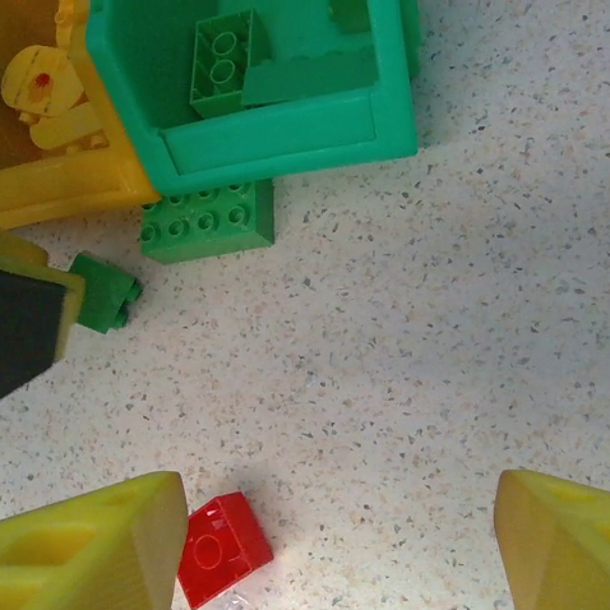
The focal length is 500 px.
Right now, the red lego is 125 millimetres from the gripper tips.
